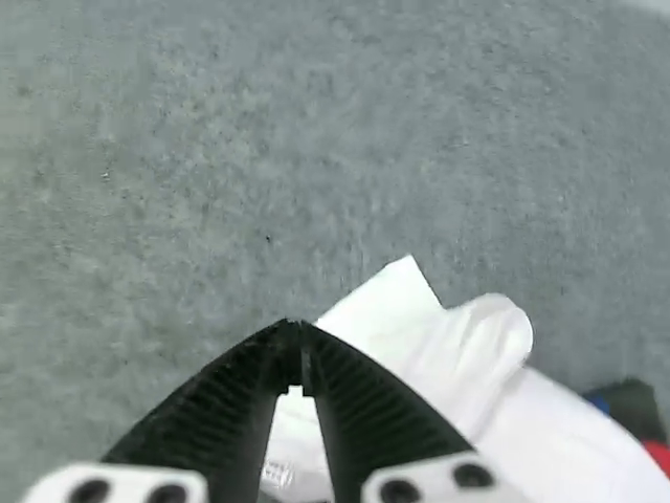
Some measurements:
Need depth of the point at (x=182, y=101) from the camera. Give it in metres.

I'd say 0.287 m.

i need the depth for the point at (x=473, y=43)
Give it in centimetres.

Close to 34.4 cm.

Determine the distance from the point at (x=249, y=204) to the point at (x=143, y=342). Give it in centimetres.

They're about 9.3 cm apart.

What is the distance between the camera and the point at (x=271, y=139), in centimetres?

About 29.3 cm from the camera.

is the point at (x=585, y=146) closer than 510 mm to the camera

Yes

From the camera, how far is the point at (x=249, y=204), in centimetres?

The camera is 27.5 cm from the point at (x=249, y=204).

